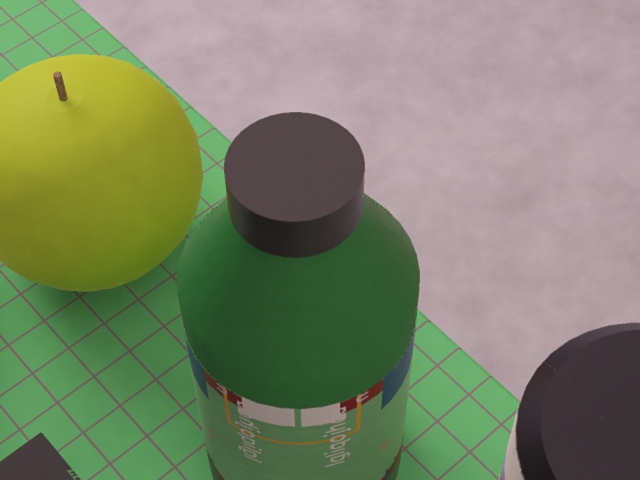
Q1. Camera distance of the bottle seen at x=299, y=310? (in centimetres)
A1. It's 26.4 centimeters away.

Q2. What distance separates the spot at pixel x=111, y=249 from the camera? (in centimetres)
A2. I'd say 35.7 centimeters.

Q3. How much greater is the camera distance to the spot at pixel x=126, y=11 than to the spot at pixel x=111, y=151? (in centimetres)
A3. 101.7 centimeters, approximately.

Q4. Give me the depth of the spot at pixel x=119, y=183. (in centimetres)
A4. Around 35.0 centimeters.

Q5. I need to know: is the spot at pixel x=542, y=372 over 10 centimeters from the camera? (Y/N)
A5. Y

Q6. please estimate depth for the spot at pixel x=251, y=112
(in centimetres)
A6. Somewhere near 127.5 centimeters.

